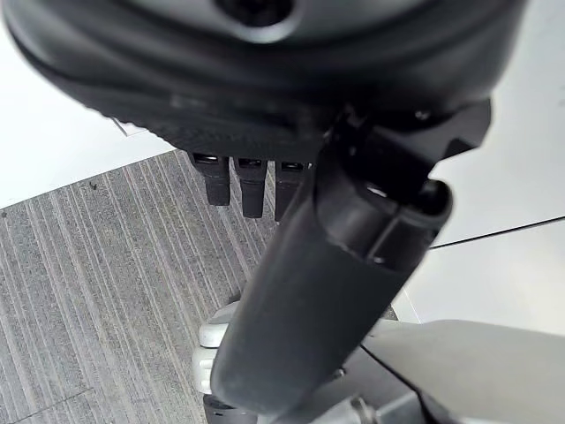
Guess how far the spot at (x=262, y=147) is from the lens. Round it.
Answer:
around 7cm
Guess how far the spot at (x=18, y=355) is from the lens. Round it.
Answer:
around 52cm
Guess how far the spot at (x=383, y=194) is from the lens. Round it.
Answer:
around 5cm
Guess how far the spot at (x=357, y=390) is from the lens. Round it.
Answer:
around 7cm
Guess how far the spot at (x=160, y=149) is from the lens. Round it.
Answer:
around 60cm
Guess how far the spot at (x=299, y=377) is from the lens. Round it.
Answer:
around 7cm
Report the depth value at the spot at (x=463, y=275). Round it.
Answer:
around 34cm
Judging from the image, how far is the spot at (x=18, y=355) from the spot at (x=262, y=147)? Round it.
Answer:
around 77cm
